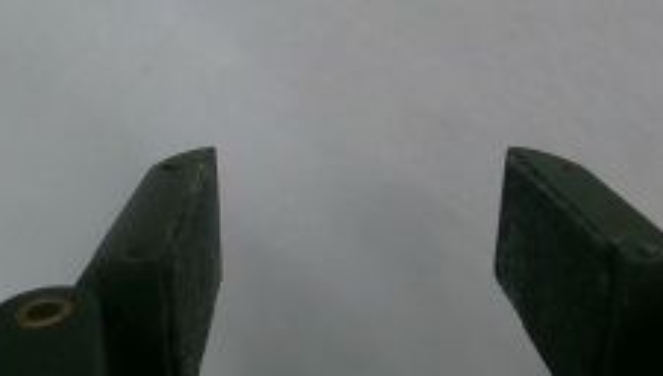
Estimate depth: point (224,154). (in m)
0.156 meters.
What's the distance from my viewpoint to point (10,1) in m?
0.160 meters.
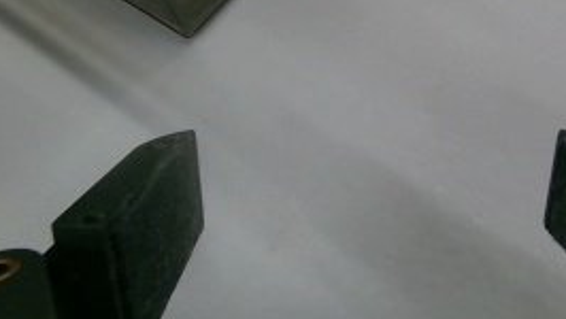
Estimate depth: point (71,45). (in m)
0.182 meters.
What's the distance from my viewpoint to point (222,234) in m?
0.146 meters.
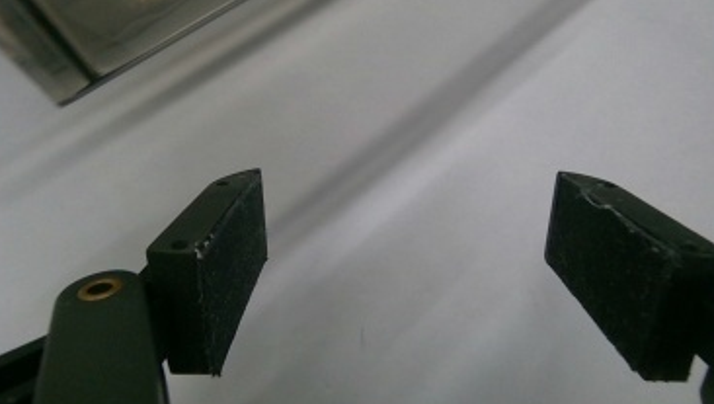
Estimate depth: point (305,16). (in m)
0.170 meters.
What's the distance from my viewpoint to point (145,305) in m?
0.065 meters.
